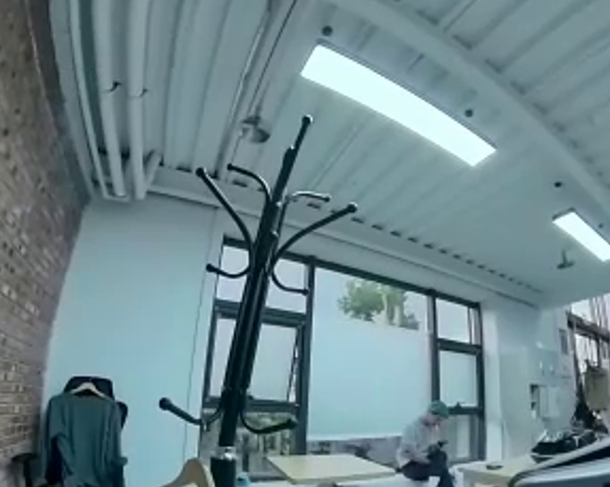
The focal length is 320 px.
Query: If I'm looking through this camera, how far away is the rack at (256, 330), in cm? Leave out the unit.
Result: 62.9
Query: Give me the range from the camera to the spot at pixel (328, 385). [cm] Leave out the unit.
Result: 287.0
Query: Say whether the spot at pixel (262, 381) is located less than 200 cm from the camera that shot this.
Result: Nope
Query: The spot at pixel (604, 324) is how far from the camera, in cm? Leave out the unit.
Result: 363.6
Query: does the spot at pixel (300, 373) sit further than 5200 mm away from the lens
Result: Nope
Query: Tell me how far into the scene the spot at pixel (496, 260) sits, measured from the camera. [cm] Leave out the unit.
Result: 372.4
